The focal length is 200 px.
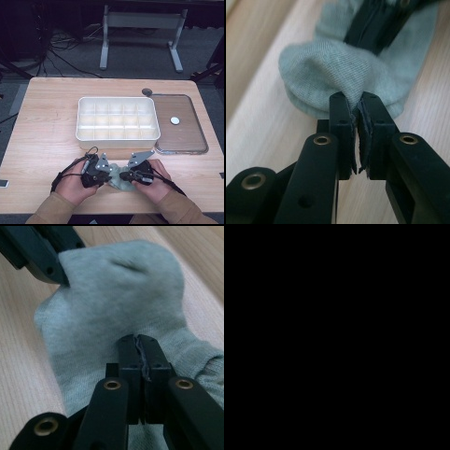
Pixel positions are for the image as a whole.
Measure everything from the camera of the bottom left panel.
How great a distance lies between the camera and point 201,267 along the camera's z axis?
132mm

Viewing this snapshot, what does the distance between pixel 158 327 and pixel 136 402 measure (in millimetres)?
37

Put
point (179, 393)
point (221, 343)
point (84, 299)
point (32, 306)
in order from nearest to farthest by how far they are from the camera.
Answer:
point (179, 393) → point (84, 299) → point (221, 343) → point (32, 306)

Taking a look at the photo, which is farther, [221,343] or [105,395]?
[221,343]

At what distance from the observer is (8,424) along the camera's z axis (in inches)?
4.29

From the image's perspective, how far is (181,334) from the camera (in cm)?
9.6

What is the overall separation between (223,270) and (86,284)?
99mm

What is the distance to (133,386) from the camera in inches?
2.79

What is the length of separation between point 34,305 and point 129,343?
0.264ft

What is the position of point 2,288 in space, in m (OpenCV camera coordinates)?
(-0.077, -0.035, 0.145)

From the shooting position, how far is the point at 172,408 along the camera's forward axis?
0.06 meters

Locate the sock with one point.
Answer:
(117, 305)

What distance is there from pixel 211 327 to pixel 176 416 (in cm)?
7.6

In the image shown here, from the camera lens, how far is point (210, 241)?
14.0cm

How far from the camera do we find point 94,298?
8.1 centimetres

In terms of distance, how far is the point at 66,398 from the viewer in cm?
9.6

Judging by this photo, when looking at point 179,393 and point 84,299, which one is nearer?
point 179,393

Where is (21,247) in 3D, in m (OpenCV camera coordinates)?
(-0.036, -0.036, 0.081)
